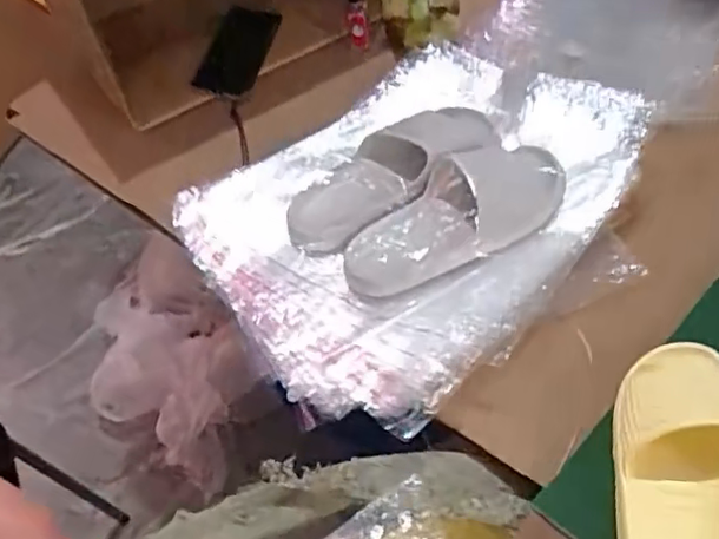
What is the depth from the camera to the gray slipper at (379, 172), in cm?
77.8
